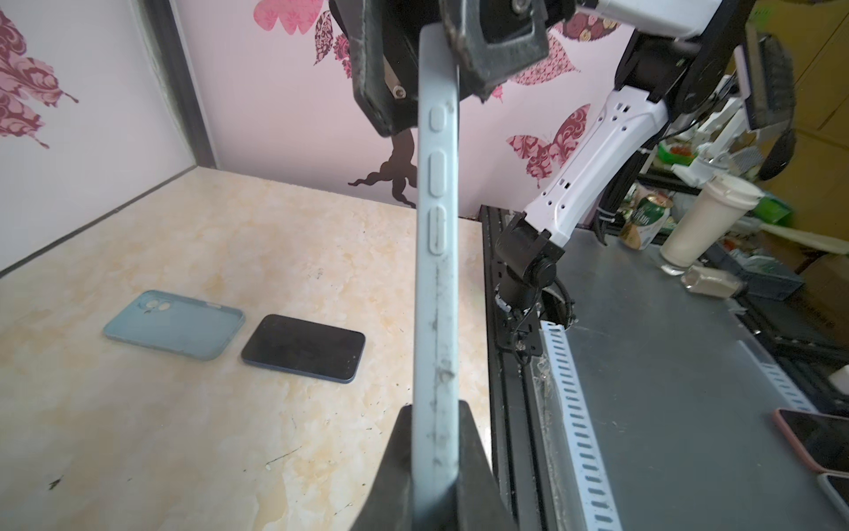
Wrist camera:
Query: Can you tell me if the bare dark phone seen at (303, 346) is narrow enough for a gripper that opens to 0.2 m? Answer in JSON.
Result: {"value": true}
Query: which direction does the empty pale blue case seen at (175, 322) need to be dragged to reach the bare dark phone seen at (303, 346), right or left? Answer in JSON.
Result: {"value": "right"}
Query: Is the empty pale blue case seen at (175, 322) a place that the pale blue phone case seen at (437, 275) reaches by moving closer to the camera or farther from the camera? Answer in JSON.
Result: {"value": "farther"}
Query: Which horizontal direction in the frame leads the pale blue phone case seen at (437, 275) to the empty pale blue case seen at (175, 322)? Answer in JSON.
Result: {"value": "left"}
